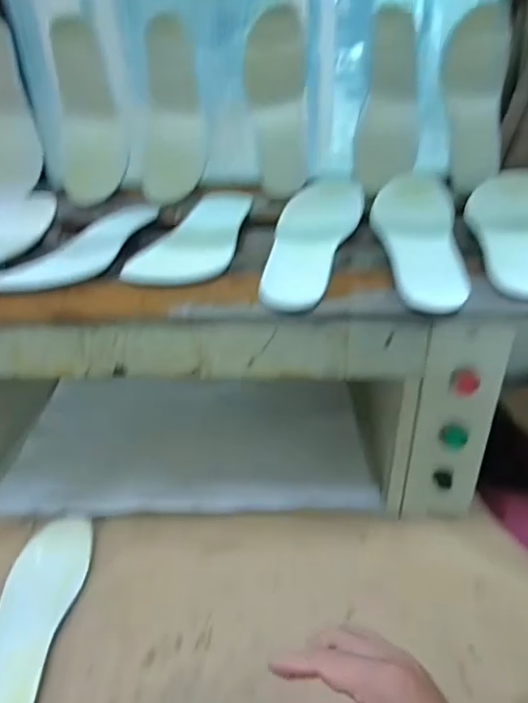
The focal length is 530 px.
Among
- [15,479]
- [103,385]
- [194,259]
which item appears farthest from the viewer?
[103,385]

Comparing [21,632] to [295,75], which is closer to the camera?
[21,632]

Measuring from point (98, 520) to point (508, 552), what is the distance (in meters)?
0.507

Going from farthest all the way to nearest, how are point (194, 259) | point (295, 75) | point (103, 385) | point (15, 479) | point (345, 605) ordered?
point (103, 385), point (15, 479), point (295, 75), point (345, 605), point (194, 259)

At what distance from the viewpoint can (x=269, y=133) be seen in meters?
0.687

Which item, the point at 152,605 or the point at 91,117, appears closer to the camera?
the point at 152,605

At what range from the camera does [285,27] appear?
646 mm

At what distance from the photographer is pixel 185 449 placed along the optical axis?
796 mm

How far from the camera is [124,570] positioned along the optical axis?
2.101ft

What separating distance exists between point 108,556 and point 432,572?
1.264ft

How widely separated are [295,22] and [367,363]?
1.424ft

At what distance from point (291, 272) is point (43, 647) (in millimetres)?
466

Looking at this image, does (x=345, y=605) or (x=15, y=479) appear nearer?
(x=345, y=605)

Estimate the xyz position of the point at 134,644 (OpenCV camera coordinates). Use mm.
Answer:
(-137, 308, 577)

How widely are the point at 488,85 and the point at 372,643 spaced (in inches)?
25.79

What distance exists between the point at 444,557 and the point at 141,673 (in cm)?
36.4

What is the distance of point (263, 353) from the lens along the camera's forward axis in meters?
0.575

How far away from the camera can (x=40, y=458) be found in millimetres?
772

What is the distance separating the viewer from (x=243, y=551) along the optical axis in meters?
0.663

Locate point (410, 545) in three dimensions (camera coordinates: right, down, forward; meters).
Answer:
(0.184, 0.241, 0.670)

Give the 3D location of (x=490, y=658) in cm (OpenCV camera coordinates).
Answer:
(22.9, 30.8, 54.5)

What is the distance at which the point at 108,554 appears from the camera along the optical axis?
65.4 cm

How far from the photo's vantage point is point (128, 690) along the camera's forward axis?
54.1 cm
